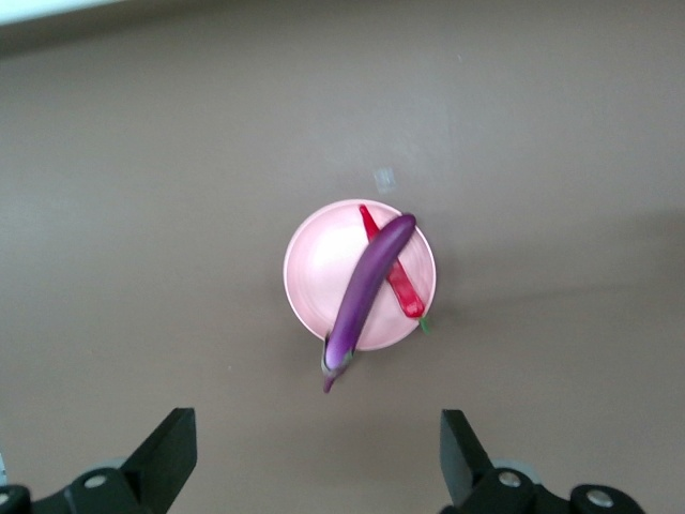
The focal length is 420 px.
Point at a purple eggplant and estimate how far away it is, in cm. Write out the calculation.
Position in the image: (371, 268)
Endpoints: (323, 373), (400, 215)
Size in the image = √((400 − 323)² + (373 − 215)²) = 176 px
Physical size ≈ 22.1 cm
Depth = focal length × physical size / size in the image = 420 × 22.1 / 176 = 52.7 cm
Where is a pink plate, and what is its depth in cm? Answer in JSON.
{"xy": [326, 245], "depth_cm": 55.8}
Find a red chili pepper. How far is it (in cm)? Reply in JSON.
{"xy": [412, 305], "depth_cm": 52.3}
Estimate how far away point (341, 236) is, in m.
0.554
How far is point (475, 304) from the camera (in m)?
0.552
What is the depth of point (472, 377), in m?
0.566
